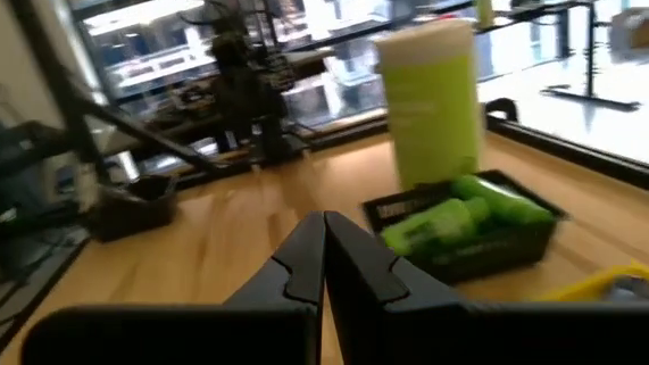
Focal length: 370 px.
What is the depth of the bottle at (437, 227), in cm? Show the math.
True span ≈ 3.4 cm
Opposite edges: (430, 208), (443, 243)
Apparent span = √((443 − 430)² + (243 − 208)²) = 37 px
Distance = focal length × true span ÷ apparent span = 370 × 3.4 ÷ 37 = 34.0 cm
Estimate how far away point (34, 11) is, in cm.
63.3
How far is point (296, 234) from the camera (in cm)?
8.7
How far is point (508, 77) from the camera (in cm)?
359.5
